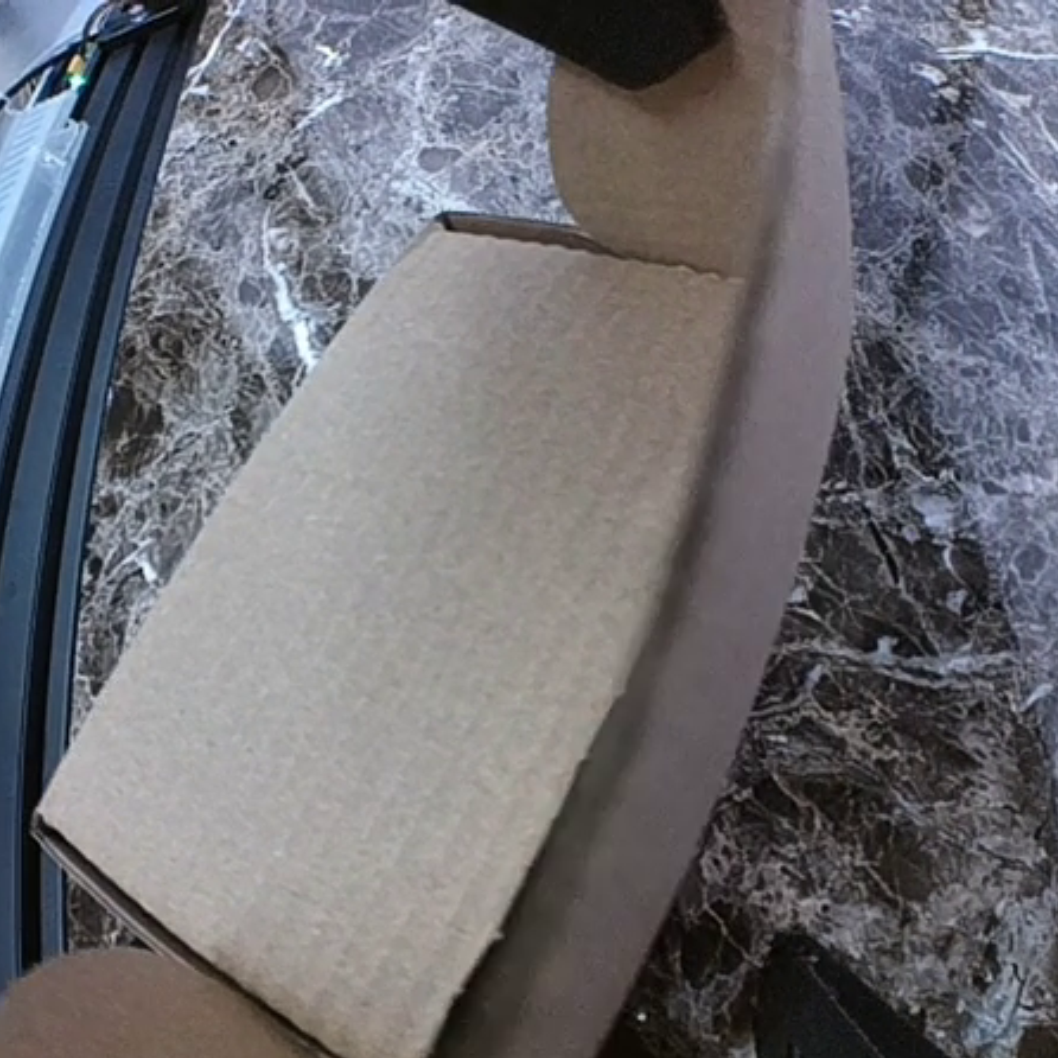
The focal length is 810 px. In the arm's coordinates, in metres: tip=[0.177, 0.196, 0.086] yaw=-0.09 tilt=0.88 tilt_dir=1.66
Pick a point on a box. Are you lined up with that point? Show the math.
Box: pixel (390, 776)
Going straight down, the gripper lands at: (479, 983)
Error right in the picture ≈ -0.004 m
Error up in the picture ≈ 0.023 m
Picture right, in the arm's axes = (cos(yaw), sin(yaw)) = (cos(-0.09), sin(-0.09)) = (0.996, -0.090)
Picture up, in the arm's axes = (-sin(yaw), cos(yaw)) = (0.090, 0.996)
Move = error right · picture right + error up · picture up = -0.004 · (0.996, -0.090) + 0.023 · (0.090, 0.996) = (-0.002, 0.023) m
Target = tip + move = (0.177, 0.196) + (-0.002, 0.023) = (0.175, 0.219) m
Distance to move = √((-0.002)² + 0.023²) = 0.023 m
Lined up (within 0.02 m)? 0.023 ≥ 0.02, so no
